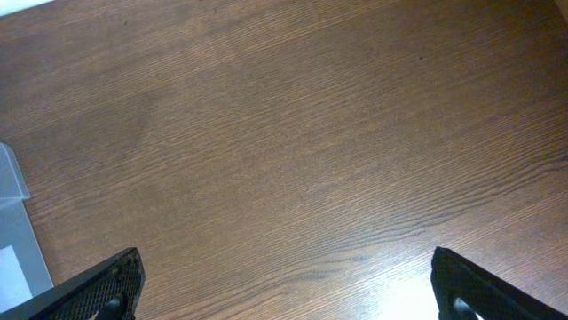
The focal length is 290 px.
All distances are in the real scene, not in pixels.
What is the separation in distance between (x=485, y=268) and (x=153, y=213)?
1.254 feet

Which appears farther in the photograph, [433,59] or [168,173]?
[433,59]

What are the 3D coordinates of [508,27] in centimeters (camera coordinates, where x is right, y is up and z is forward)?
(29.8, 17.3, 37.5)

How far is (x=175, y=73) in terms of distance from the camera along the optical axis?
0.34m

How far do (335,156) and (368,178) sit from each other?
0.05 metres

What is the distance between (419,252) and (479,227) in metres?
0.08

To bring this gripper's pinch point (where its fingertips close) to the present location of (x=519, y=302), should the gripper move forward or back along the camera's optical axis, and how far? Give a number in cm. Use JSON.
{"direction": "back", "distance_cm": 3.3}

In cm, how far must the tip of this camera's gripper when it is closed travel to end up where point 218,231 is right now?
23.8

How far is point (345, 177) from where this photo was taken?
0.33 m

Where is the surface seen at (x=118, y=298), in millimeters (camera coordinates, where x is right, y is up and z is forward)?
(-47, -40, 82)

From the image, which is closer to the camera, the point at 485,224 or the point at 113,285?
the point at 113,285

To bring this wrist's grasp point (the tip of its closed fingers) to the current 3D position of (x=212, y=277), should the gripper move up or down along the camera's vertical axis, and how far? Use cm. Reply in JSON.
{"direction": "down", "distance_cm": 9.3}

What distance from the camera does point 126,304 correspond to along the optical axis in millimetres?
85

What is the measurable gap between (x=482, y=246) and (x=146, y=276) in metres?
0.38

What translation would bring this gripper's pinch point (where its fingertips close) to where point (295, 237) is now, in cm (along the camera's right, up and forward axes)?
(1.6, -5.3, 22.6)

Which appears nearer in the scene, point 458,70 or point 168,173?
point 168,173

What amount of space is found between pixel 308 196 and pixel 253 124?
105 mm

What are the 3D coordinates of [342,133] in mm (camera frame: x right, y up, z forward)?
(72, 30, 341)

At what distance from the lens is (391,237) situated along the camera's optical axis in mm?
327

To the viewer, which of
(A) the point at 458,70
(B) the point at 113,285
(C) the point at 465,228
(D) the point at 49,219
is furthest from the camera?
(A) the point at 458,70

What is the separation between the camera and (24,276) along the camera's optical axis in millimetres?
297

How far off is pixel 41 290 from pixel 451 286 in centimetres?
38.0

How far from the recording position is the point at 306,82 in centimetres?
34.8

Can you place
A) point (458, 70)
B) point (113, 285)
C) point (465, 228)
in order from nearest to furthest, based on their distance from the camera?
point (113, 285) < point (465, 228) < point (458, 70)

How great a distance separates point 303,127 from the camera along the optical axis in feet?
1.11

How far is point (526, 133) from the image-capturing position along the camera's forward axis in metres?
0.36

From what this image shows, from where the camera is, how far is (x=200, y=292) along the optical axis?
307 millimetres
